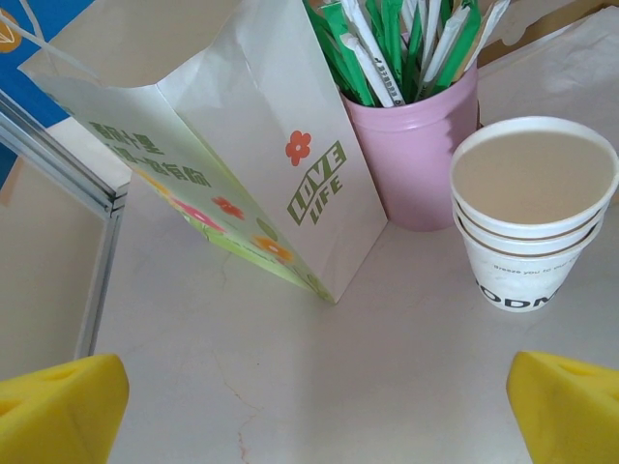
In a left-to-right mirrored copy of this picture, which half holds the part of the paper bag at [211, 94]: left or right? right
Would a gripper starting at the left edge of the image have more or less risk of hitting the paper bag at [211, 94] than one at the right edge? more
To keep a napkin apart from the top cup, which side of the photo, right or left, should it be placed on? left
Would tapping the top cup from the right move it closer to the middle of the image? yes
